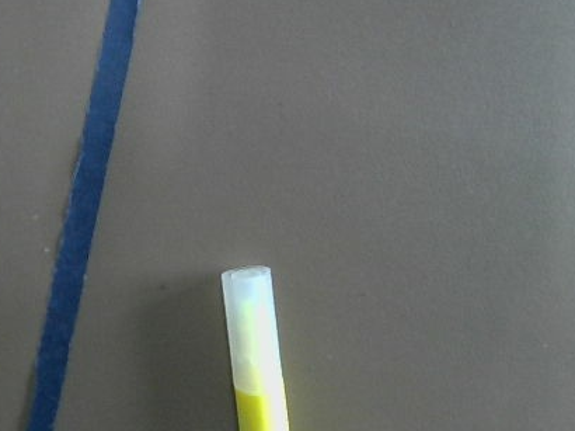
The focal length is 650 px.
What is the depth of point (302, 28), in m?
0.21
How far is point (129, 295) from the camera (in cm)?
20.9
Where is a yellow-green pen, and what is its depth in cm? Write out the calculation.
Position in the image: (248, 301)
Endpoints: (233, 375), (281, 369)
Span in the image = sqrt((281 - 233)^2 + (375 - 369)^2) = 48 px
Actual span ≈ 1.5 cm
Depth = focal length * actual span / span in the image = 650 * 1.5 / 48 = 20.3 cm
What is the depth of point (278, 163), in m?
0.21
